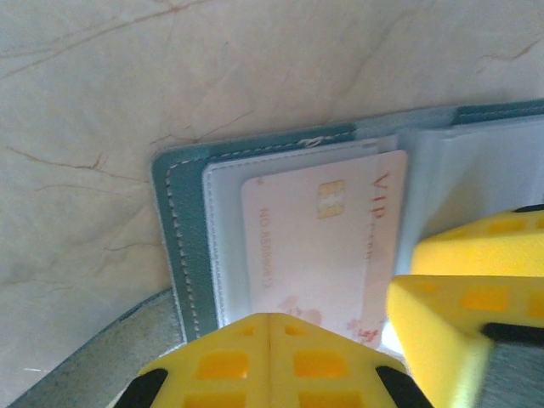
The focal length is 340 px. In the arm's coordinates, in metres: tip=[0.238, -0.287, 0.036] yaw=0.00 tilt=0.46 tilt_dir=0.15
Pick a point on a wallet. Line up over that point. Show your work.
Wallet: at (467, 163)
Where the gripper would land: (254, 309)
Error right in the picture: about 0.076 m
Error up in the picture: about 0.038 m
Picture right, in the arm's axes = (cos(yaw), sin(yaw)) = (cos(0.00), sin(0.00)) = (1.000, 0.000)
Picture up, in the arm's axes = (-sin(yaw), cos(yaw)) = (0.000, 1.000)
Move = error right * picture right + error up * picture up = 0.076 * (1.000, 0.000) + 0.038 * (0.000, 1.000) = (0.076, 0.038) m
New position = tip + move = (0.238, -0.287) + (0.076, 0.038) = (0.314, -0.249) m
Length of the move = sqrt(0.076^2 + 0.038^2) = 0.085 m
Lined up before the move (within 0.02 m)? 0.085 >= 0.02, so no
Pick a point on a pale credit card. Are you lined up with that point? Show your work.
Pale credit card: at (318, 225)
Where the gripper would land: (254, 309)
Error right in the picture: about 0.021 m
Error up in the picture: about 0.025 m
Picture right, in the arm's axes = (cos(yaw), sin(yaw)) = (cos(0.00), sin(0.00)) = (1.000, 0.000)
Picture up, in the arm's axes = (-sin(yaw), cos(yaw)) = (0.000, 1.000)
Move = error right * picture right + error up * picture up = 0.021 * (1.000, 0.000) + 0.025 * (0.000, 1.000) = (0.021, 0.025) m
New position = tip + move = (0.238, -0.287) + (0.021, 0.025) = (0.259, -0.262) m
Length of the move = sqrt(0.021^2 + 0.025^2) = 0.033 m
Lined up (within 0.02 m)? 0.033 >= 0.02, so no
